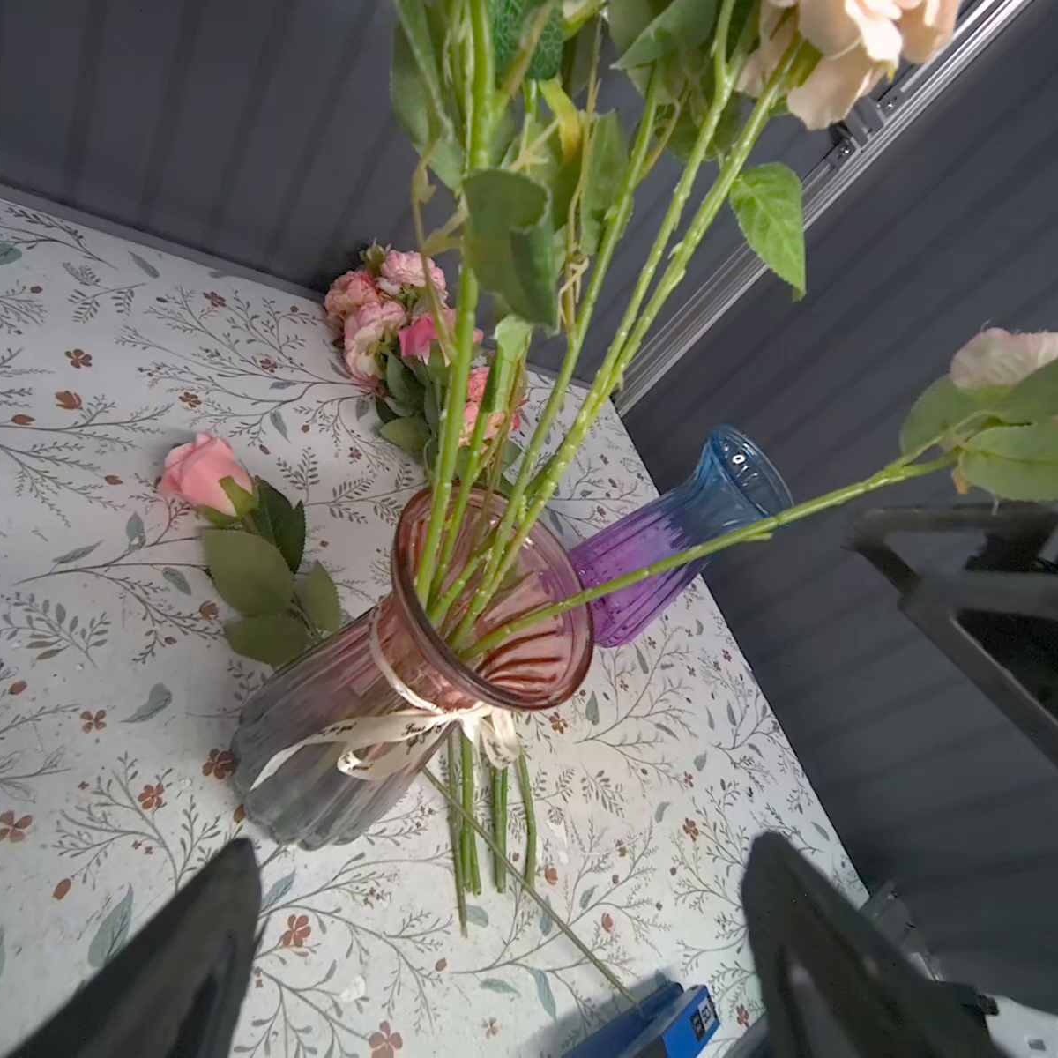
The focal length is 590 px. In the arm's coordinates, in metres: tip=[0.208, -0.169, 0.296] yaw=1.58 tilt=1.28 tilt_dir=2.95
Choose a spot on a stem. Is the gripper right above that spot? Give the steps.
Stem: pixel (440, 787)
Where the gripper would land: (135, 1043)
Gap right in the picture ≈ 0.144 m
Gap up in the picture ≈ 0.136 m
Picture right, in the arm's axes = (cos(yaw), sin(yaw)) = (cos(1.58), sin(1.58)) = (-0.009, 1.000)
Picture up, in the arm's axes = (-sin(yaw), cos(yaw)) = (-1.000, -0.009)
Move = gap right · picture right + gap up · picture up = 0.144 · (-0.009, 1.000) + 0.136 · (-1.000, -0.009) = (-0.137, 0.143) m
New position = tip + move = (0.208, -0.169) + (-0.137, 0.143) = (0.071, -0.026) m
Length of the move = √((-0.137)² + 0.143²) = 0.198 m
Lined up (within 0.02 m)? 0.198 ≥ 0.02, so no
